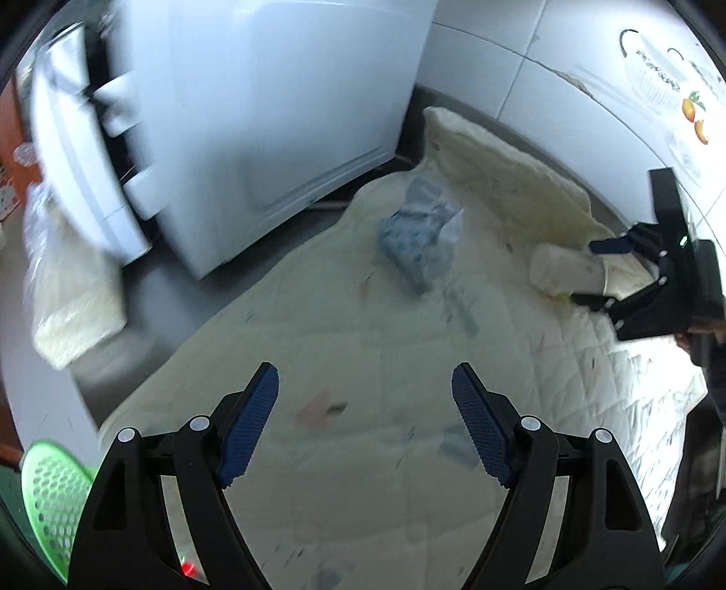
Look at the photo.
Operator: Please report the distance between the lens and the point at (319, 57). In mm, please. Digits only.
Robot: 145
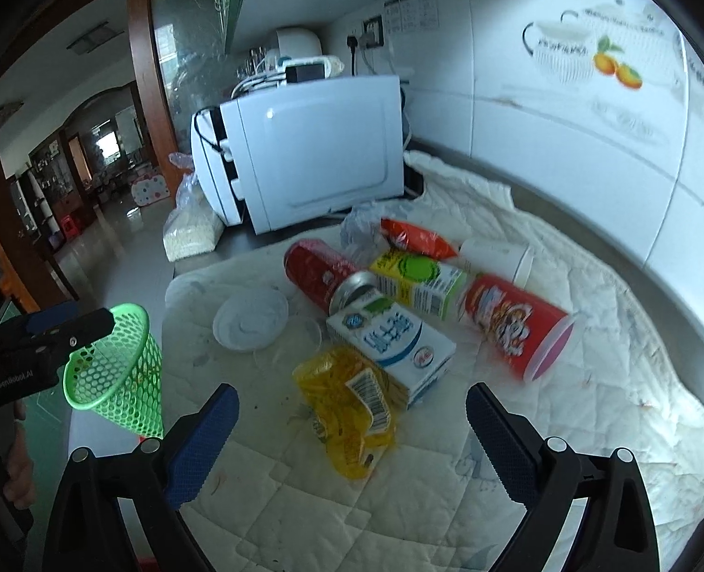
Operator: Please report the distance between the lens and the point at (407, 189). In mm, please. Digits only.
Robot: 555
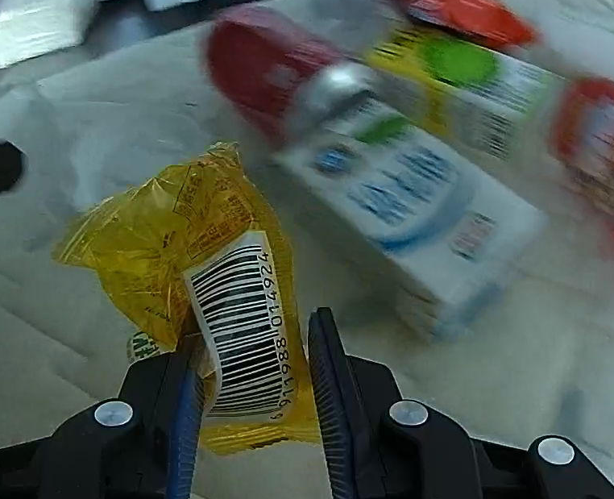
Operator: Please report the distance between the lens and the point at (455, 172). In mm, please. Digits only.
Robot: 214
